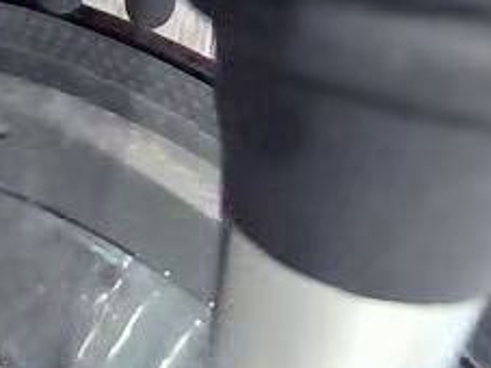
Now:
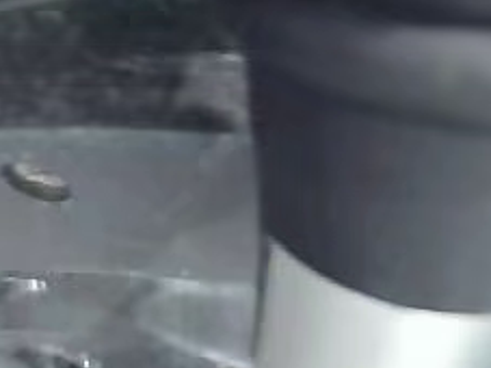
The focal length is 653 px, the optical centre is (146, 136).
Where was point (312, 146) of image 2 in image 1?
on the gripper
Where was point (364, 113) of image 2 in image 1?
on the gripper
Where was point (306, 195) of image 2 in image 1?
on the gripper
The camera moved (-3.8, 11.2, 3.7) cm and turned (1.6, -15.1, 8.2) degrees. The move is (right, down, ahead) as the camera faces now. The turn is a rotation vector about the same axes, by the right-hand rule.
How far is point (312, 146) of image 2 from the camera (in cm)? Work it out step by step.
Same point in image 1: it moves with the camera, so can't triangulate
Estimated depth ≈ 6.0 cm
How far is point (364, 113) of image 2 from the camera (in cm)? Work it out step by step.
Same point in image 1: it moves with the camera, so can't triangulate
Estimated depth ≈ 5.5 cm
